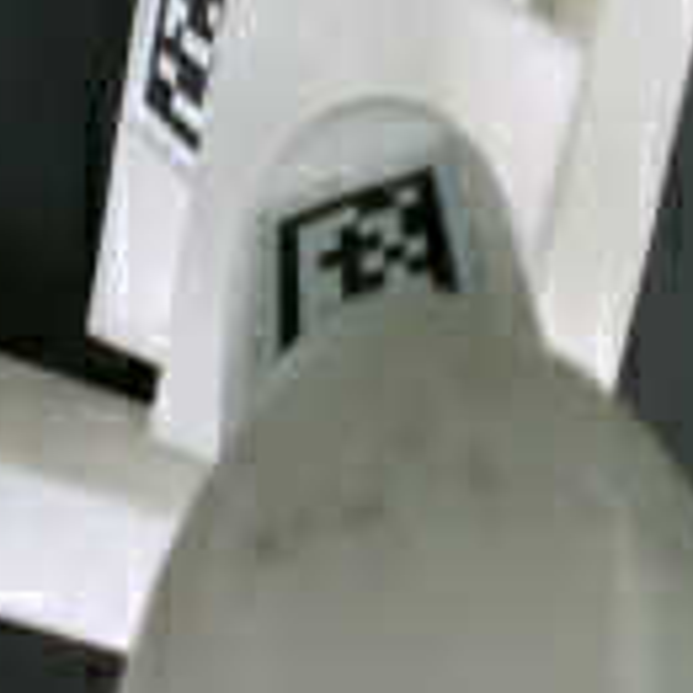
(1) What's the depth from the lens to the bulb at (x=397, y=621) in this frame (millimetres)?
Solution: 54
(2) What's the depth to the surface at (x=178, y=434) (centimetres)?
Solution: 13.7
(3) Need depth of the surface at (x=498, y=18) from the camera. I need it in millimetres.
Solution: 130
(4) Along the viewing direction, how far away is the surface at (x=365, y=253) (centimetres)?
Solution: 9.6
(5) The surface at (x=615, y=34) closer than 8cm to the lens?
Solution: no
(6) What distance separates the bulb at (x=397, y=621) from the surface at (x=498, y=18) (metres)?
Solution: 0.088
